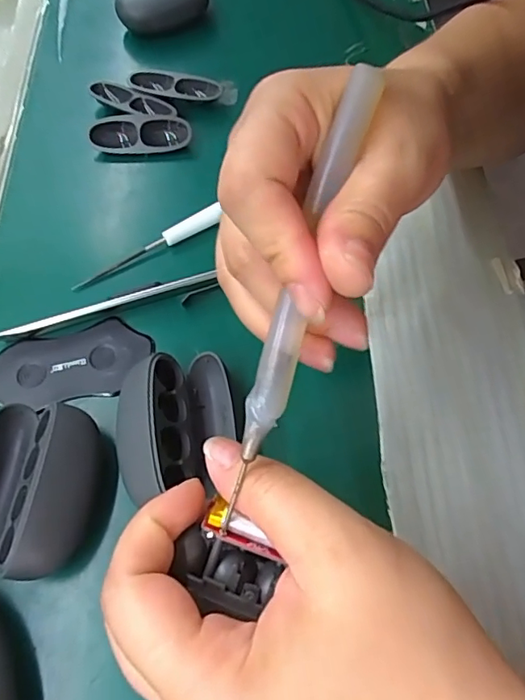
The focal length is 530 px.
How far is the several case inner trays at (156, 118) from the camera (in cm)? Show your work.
Endpoints: (89, 91), (223, 91)
Real span ≈ 8.8 cm
Span in the image = 223 - 89 = 134 px
Distance = focal length · real span / span in the image = 530 · 8.8 / 134 = 34.8 cm
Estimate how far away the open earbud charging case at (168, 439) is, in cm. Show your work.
Endpoints: (159, 352), (158, 495)
Real span ≈ 6.4 cm
Span in the image = √((159 - 158)² + (495 - 352)²) = 143 px
Distance = focal length · real span / span in the image = 530 · 6.4 / 143 = 23.7 cm
